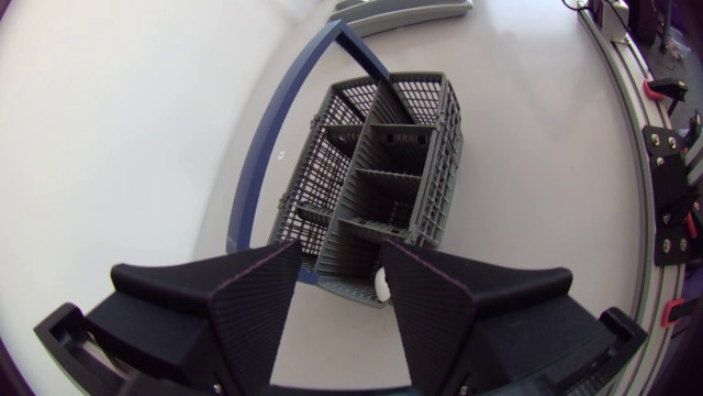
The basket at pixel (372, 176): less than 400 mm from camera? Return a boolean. true
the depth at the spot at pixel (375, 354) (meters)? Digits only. 0.253
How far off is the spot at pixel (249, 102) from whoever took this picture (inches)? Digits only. 28.2
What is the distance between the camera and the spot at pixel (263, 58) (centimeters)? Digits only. 76.4
